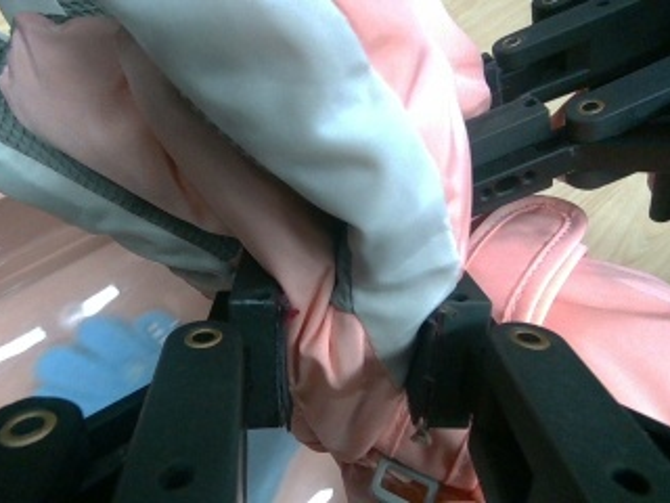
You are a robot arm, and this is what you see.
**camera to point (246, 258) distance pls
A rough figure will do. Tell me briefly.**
Estimated at 3 inches.

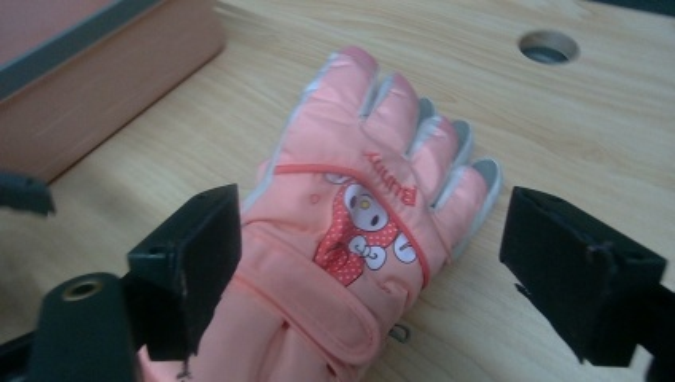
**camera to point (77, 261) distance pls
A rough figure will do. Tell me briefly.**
Estimated at 9 inches.

